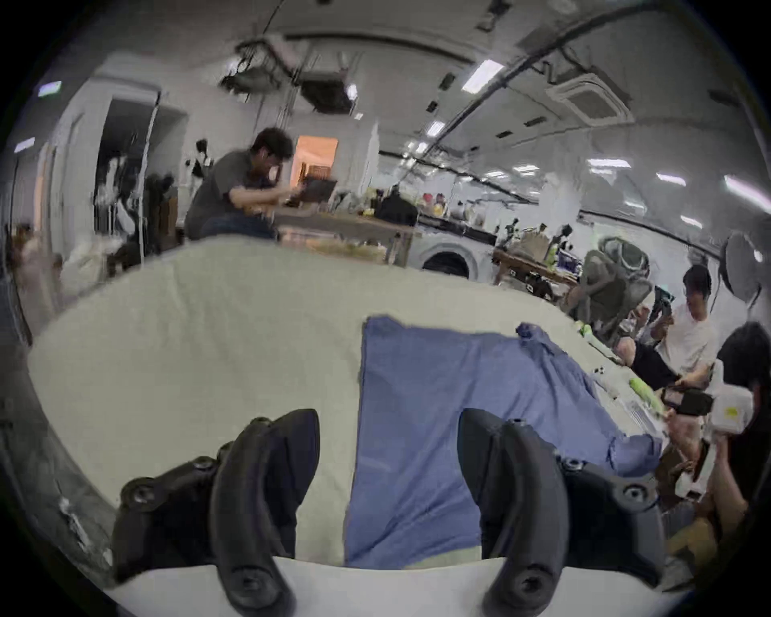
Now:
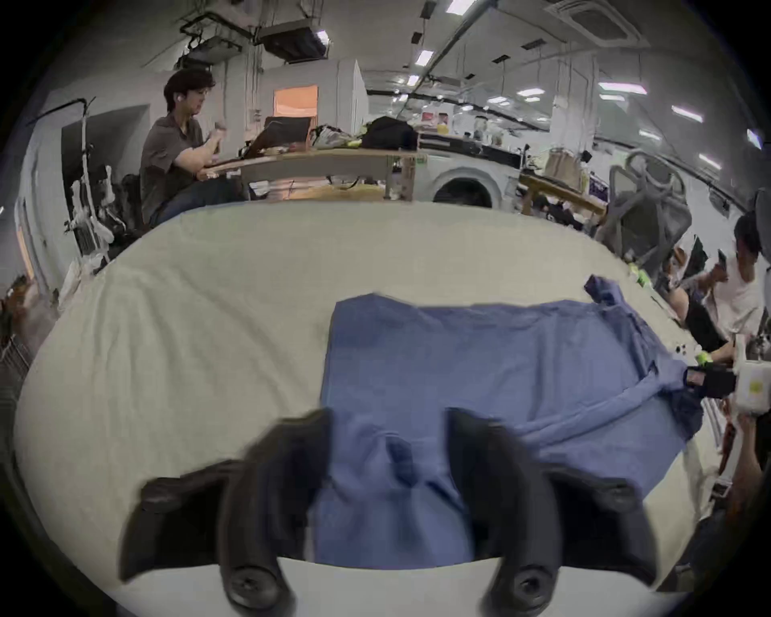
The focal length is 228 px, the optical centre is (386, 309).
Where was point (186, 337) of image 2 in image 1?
[279, 318]
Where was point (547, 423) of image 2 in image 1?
[467, 375]
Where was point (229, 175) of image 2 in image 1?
[263, 215]
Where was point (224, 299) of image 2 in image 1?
[298, 305]
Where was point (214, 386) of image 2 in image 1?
[305, 340]
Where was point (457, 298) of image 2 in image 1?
[427, 325]
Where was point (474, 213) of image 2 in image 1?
[453, 279]
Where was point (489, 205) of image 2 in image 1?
[467, 275]
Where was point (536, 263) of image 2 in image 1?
[485, 315]
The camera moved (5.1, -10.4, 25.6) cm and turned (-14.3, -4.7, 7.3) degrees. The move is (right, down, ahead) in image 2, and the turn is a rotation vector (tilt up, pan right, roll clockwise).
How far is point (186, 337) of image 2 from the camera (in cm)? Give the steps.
Same point in image 1: (279, 318)
Lens distortion: too large to triangulate
Depth by eye ≈ 21.0 cm
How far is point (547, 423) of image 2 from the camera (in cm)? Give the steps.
Same point in image 1: (467, 375)
Lens distortion: too large to triangulate
Depth by eye ≈ 16.0 cm
